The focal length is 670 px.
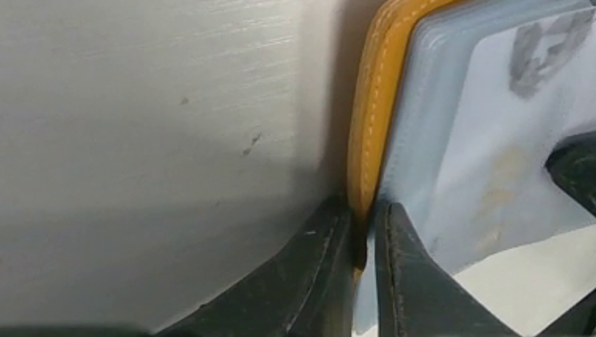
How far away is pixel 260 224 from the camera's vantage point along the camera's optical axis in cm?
13.7

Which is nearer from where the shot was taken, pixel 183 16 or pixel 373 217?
pixel 183 16

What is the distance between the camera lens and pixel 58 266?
11.0 cm

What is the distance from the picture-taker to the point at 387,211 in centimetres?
13.1

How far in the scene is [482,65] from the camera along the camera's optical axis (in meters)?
0.14

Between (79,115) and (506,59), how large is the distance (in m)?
0.09

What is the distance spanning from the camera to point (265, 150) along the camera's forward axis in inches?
4.90

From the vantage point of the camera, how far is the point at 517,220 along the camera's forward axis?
190mm

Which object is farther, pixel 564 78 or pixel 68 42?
pixel 564 78

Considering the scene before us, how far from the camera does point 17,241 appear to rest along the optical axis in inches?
4.01

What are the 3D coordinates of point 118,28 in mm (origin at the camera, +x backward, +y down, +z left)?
(-91, -19, 23)

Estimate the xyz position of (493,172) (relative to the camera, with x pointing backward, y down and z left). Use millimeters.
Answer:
(-165, 1, -49)

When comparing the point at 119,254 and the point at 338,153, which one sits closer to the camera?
the point at 119,254

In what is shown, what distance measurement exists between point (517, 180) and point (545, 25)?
50 millimetres

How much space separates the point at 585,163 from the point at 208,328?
0.407 ft

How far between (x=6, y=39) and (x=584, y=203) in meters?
0.15

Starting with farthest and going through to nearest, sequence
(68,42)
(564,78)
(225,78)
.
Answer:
(564,78) → (225,78) → (68,42)

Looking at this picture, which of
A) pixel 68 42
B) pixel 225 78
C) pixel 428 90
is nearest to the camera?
pixel 68 42

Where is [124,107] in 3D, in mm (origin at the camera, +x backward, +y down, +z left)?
(-99, -9, 24)

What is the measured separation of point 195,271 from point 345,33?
0.174 ft

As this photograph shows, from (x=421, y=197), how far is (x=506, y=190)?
3.5 cm

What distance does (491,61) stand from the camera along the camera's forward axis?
0.444ft

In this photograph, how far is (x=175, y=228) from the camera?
4.78 inches
